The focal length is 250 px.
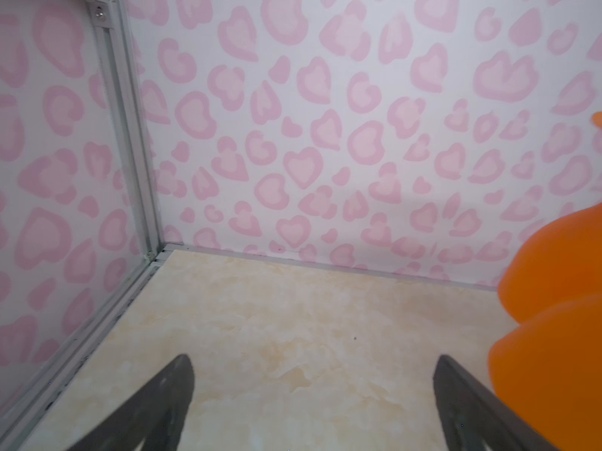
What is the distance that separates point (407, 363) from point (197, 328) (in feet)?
1.050

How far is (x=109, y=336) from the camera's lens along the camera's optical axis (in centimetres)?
36.1

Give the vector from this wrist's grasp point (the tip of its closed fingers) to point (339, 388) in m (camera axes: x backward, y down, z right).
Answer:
(-0.241, 0.153, 0.049)

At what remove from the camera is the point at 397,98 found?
16.33 inches

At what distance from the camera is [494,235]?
51.6 centimetres

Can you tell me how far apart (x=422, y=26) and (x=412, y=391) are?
49.3cm

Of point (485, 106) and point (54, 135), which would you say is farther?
point (485, 106)

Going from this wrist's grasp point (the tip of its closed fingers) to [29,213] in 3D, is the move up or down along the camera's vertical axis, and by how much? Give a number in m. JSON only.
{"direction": "up", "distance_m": 0.065}

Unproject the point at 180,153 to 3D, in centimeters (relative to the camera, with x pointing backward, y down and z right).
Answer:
(-47.6, -12.5, -22.1)

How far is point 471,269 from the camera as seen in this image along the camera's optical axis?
0.557 m

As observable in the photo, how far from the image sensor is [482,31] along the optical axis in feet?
1.208

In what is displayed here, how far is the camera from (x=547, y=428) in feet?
0.452

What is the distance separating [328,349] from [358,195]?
0.268m

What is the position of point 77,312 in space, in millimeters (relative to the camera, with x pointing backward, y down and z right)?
(-409, 128, -348)

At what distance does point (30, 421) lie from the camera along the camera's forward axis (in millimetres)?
291

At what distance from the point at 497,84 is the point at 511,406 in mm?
442

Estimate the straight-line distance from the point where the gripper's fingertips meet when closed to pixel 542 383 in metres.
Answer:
0.152

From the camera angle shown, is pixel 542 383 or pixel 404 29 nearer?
pixel 542 383

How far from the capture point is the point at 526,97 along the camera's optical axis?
402 mm

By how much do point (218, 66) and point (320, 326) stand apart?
1.391 feet

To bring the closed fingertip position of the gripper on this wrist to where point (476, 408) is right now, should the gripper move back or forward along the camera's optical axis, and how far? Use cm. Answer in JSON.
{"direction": "back", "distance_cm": 2.7}

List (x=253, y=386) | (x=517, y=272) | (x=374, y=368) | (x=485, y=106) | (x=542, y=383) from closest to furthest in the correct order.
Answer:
(x=542, y=383) → (x=517, y=272) → (x=253, y=386) → (x=374, y=368) → (x=485, y=106)

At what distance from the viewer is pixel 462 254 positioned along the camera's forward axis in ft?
1.771

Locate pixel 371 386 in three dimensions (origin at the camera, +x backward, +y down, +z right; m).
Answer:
(-0.341, 0.206, 0.097)

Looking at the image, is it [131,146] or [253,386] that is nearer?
[253,386]

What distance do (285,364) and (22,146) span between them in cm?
40.5

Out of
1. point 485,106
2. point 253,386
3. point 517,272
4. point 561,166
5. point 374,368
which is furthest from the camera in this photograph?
point 561,166
